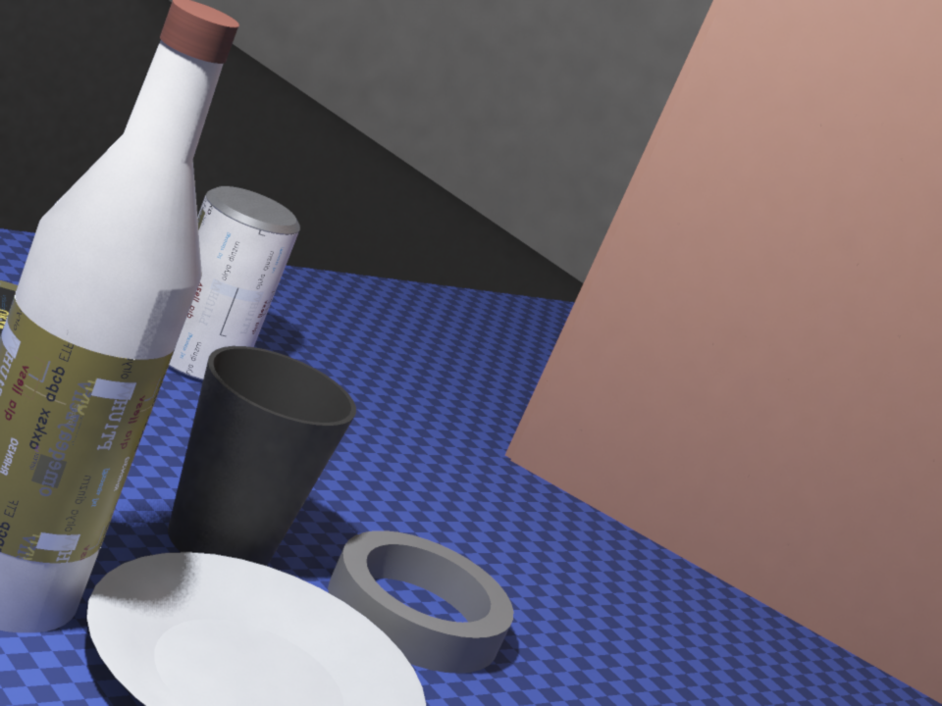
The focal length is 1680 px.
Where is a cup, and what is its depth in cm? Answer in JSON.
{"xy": [254, 452], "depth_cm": 88.1}
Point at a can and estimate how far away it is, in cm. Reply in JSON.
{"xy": [234, 274], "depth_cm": 110.1}
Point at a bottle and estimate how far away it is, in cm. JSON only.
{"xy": [100, 328], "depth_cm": 73.5}
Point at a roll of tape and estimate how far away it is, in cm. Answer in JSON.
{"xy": [435, 578], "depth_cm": 99.0}
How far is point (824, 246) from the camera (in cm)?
111.6
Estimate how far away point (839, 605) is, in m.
1.155
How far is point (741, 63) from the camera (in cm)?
111.6
